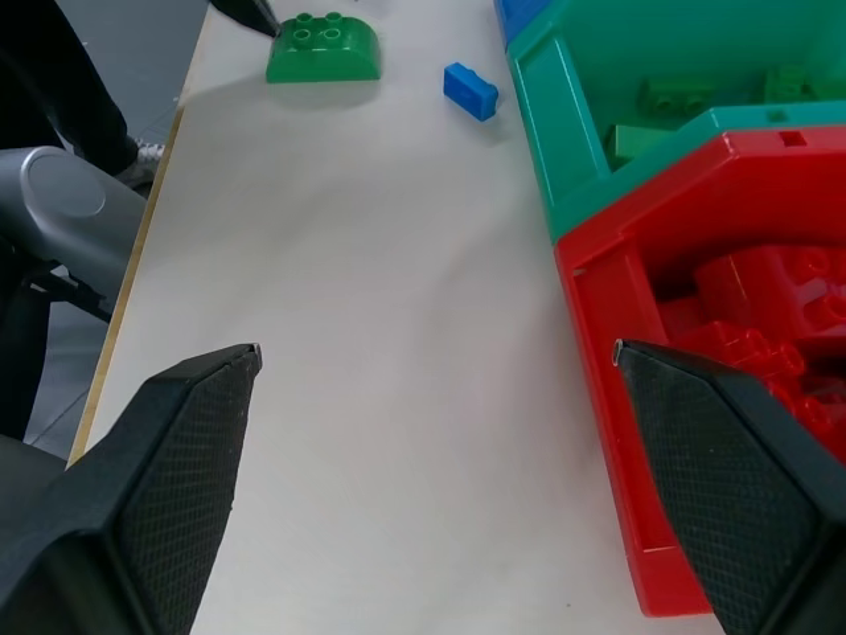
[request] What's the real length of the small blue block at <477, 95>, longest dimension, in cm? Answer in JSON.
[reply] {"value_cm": 3.3}
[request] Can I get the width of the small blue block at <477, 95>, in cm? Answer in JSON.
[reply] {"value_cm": 1.7}
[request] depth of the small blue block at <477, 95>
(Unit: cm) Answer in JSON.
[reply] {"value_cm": 26.3}
